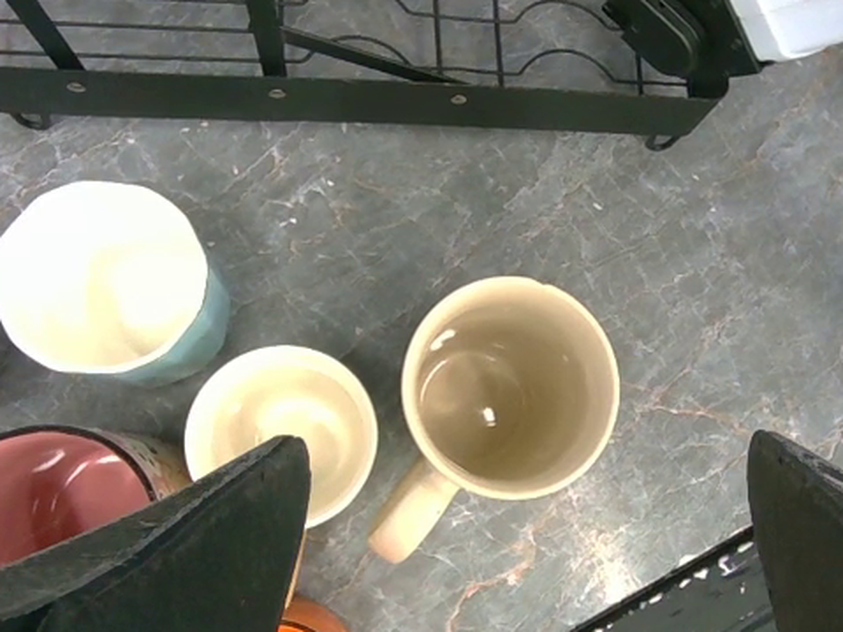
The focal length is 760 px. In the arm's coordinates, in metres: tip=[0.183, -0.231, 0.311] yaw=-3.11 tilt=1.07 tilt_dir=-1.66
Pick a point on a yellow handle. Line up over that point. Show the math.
Yellow handle: pixel (421, 497)
Spot straight below the gripper: (439, 472)
Offset right in the image ≈ -0.005 m
Offset up in the image ≈ -0.010 m
Image right, in the arm's axes = (cos(yaw), sin(yaw)) = (cos(-3.11), sin(-3.11)) = (-1.000, -0.032)
Image up, in the arm's axes = (-sin(yaw), cos(yaw)) = (0.032, -1.000)
Move = offset right · image right + offset up · image up = -0.005 · (-1.000, -0.032) + (-0.010) · (0.032, -1.000) = (0.005, 0.010) m
Goal = tip + move = (0.183, -0.231) + (0.005, 0.010) = (0.188, -0.221) m
Length of the move = √(0.005² + 0.010²) = 0.011 m
Already lined up (within 0.02 m)? 0.011 < 0.02, so yes
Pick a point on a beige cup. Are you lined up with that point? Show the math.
Beige cup: pixel (509, 363)
Spot straight below the gripper: (439, 472)
Offset right in the image ≈ 0.052 m
Offset up in the image ≈ 0.065 m
Image right, in the arm's axes = (cos(yaw), sin(yaw)) = (cos(-3.11), sin(-3.11)) = (-1.000, -0.032)
Image up, in the arm's axes = (-sin(yaw), cos(yaw)) = (0.032, -1.000)
Move = offset right · image right + offset up · image up = 0.052 · (-1.000, -0.032) + 0.065 · (0.032, -1.000) = (-0.050, -0.067) m
Goal = tip + move = (0.183, -0.231) + (-0.050, -0.067) = (0.133, -0.298) m
Length of the move = √((-0.050)² + (-0.067)²) = 0.084 m
Lined up (within 0.02 m)? 0.084 ≥ 0.02, so no
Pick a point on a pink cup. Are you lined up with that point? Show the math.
Pink cup: pixel (53, 479)
Spot straight below the gripper: (439, 472)
Offset right in the image ≈ -0.182 m
Offset up in the image ≈ -0.001 m
Image right, in the arm's axes = (cos(yaw), sin(yaw)) = (cos(-3.11), sin(-3.11)) = (-1.000, -0.032)
Image up, in the arm's axes = (-sin(yaw), cos(yaw)) = (0.032, -1.000)
Move = offset right · image right + offset up · image up = -0.182 · (-1.000, -0.032) + (-0.001) · (0.032, -1.000) = (0.182, 0.007) m
Goal = tip + move = (0.183, -0.231) + (0.182, 0.007) = (0.365, -0.224) m
Length of the move = √(0.182² + 0.007²) = 0.182 m
Lined up (within 0.02 m)? 0.182 ≥ 0.02, so no
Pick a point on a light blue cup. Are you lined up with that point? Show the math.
Light blue cup: pixel (95, 277)
Spot straight below the gripper: (439, 472)
Offset right in the image ≈ -0.166 m
Offset up in the image ≈ 0.101 m
Image right, in the arm's axes = (cos(yaw), sin(yaw)) = (cos(-3.11), sin(-3.11)) = (-1.000, -0.032)
Image up, in the arm's axes = (-sin(yaw), cos(yaw)) = (0.032, -1.000)
Move = offset right · image right + offset up · image up = -0.166 · (-1.000, -0.032) + 0.101 · (0.032, -1.000) = (0.169, -0.096) m
Goal = tip + move = (0.183, -0.231) + (0.169, -0.096) = (0.352, -0.327) m
Length of the move = √(0.169² + (-0.096)²) = 0.194 m
Lined up (within 0.02 m)? 0.194 ≥ 0.02, so no
